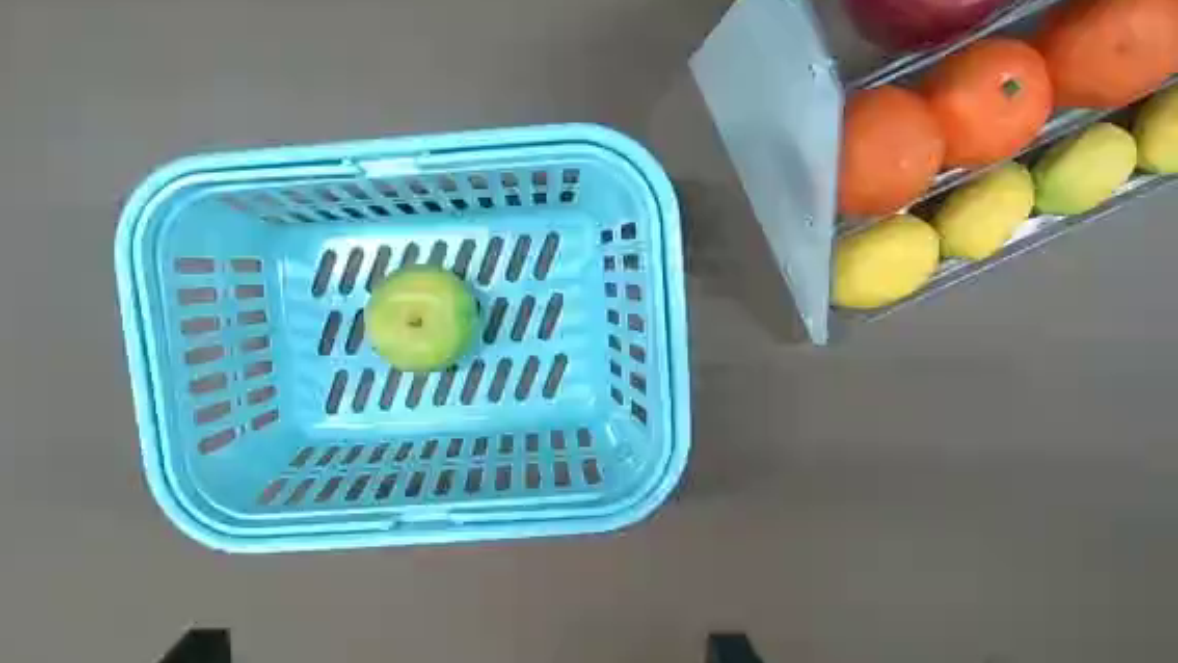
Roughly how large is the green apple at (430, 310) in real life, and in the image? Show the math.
True span ≈ 7.8 cm
Edge pixels: (383, 358), (461, 280)
Apparent span = √((461 − 383)² + (358 − 280)²) = 110 px
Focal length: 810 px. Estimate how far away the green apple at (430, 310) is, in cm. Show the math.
Distance = focal length × true span ÷ apparent span = 810 × 7.8 ÷ 110 = 57.4 cm
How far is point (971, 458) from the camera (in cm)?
64.5
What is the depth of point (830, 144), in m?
0.433
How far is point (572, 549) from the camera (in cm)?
66.2
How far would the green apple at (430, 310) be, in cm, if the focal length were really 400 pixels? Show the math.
Distance = focal length × true span ÷ apparent span = 400 × 7.8 ÷ 110 = 28.4 cm
